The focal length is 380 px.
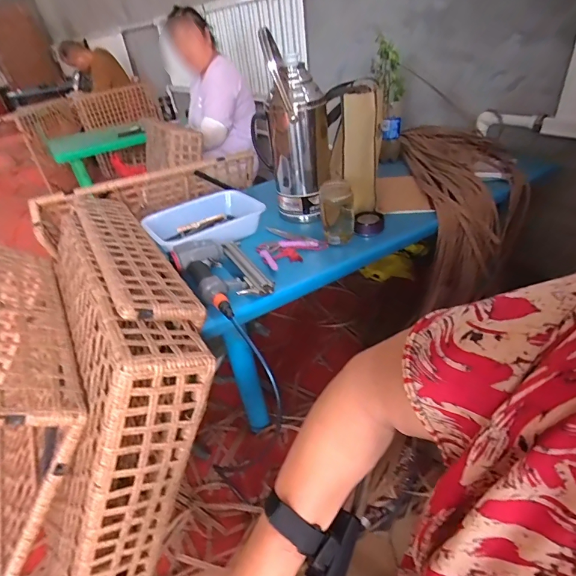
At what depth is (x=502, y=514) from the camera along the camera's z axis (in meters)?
0.205

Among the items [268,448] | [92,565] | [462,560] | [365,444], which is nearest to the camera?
[462,560]

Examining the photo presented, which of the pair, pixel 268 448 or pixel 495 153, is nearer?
pixel 268 448

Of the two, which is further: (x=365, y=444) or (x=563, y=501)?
(x=365, y=444)

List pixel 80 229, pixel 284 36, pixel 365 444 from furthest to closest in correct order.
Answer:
pixel 284 36, pixel 80 229, pixel 365 444

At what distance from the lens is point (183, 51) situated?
201.2 cm

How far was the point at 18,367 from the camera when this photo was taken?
0.593m

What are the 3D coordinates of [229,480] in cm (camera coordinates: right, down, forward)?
(-14.4, 47.1, 92.8)

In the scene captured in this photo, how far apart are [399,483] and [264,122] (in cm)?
96.3

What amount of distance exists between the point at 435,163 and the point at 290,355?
86.5 centimetres

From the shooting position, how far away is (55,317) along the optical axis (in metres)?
0.787

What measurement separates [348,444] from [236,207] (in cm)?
88.4

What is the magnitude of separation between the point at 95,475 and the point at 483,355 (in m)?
0.539

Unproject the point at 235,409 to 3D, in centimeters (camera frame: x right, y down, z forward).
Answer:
(-16.1, 37.2, 115.4)

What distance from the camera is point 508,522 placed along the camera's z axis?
0.667ft

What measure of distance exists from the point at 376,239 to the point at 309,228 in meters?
0.202

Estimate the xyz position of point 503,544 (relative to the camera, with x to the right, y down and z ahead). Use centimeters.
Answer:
(11.8, 14.1, 20.7)

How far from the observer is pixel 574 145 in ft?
4.346

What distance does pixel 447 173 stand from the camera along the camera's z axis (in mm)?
1246

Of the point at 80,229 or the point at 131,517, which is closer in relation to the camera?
the point at 131,517

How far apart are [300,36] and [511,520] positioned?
109.76 inches

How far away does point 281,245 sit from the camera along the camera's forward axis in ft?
3.125

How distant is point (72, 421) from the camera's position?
565 millimetres
